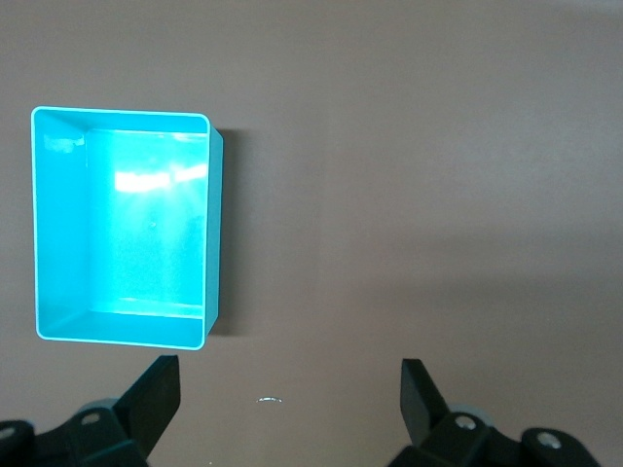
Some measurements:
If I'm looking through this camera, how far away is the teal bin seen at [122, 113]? 495 millimeters
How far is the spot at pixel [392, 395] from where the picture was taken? 627 millimeters
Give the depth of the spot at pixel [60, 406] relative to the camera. 645 millimeters
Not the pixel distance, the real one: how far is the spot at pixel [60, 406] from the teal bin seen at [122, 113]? 513 millimeters
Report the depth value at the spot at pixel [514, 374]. 618 millimeters
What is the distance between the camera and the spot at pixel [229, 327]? 622 millimeters
